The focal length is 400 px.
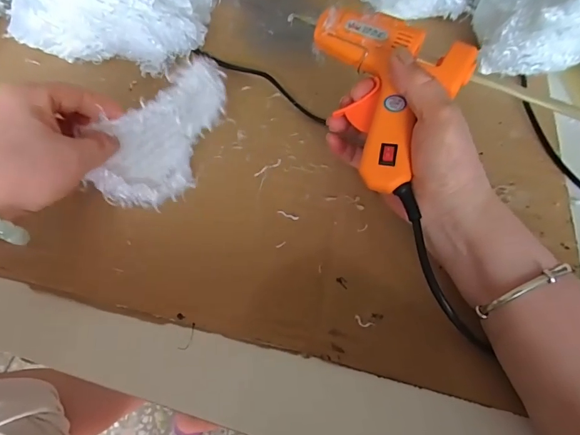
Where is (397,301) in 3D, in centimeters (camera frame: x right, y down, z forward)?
(7.4, 5.9, 28.2)

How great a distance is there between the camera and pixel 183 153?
1.026ft

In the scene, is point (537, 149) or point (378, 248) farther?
point (537, 149)

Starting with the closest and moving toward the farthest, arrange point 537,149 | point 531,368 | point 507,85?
point 531,368 < point 537,149 < point 507,85

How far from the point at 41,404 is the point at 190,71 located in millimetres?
444

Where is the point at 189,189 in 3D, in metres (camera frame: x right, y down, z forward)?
(-0.080, -0.022, 0.311)

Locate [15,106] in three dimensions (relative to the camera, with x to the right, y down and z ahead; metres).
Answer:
(-0.152, -0.062, 0.211)

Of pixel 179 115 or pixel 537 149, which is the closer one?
pixel 179 115

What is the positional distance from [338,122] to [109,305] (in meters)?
0.210

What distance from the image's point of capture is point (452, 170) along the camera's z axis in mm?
259

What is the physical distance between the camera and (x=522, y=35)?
1.308 feet

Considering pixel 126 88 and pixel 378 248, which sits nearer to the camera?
pixel 378 248

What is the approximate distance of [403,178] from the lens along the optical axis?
10.92 inches

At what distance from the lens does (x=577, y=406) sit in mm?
225

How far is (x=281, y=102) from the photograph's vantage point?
371mm

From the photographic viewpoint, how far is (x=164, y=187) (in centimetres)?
30.0

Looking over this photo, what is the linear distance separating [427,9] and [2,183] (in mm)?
447

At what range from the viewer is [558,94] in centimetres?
43.8

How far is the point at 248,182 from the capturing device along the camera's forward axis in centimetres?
32.1

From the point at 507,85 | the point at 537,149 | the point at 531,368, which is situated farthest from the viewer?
the point at 507,85

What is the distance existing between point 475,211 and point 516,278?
4.6cm

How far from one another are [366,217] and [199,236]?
0.130 meters

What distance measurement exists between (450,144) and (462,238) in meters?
0.061
